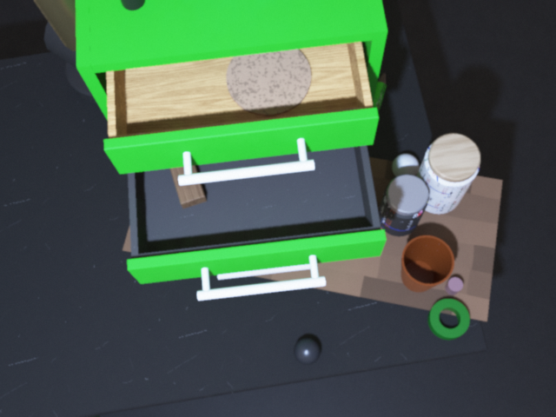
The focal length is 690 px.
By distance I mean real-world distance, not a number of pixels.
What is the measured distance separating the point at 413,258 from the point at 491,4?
156.8 centimetres

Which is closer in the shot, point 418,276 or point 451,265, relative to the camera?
point 451,265

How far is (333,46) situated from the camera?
818 millimetres

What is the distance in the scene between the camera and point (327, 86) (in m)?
0.801

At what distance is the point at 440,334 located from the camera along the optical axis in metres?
1.035

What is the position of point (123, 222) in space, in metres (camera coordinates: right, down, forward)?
(-0.252, 0.023, 1.131)

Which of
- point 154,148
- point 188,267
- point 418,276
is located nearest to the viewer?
point 154,148

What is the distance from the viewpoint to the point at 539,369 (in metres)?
1.944

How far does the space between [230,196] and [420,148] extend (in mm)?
436

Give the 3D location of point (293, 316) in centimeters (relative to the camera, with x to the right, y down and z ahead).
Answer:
(2.3, 16.7, 107.0)

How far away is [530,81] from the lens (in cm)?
224.7

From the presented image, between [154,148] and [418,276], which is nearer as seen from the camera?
[154,148]

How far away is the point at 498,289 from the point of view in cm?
202.3

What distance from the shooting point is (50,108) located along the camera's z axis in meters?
1.207

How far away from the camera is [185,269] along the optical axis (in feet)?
2.564

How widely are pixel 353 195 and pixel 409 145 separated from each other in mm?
352

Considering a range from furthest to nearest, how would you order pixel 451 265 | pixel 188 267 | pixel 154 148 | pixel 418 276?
pixel 418 276, pixel 451 265, pixel 188 267, pixel 154 148

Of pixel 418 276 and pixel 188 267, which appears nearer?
pixel 188 267

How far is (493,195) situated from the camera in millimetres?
1125

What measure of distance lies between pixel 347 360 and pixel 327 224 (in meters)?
0.301

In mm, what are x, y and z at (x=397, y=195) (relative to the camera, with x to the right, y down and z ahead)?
(173, -18, 1010)

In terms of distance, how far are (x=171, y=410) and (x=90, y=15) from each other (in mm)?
1425

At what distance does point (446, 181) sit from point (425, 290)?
175mm
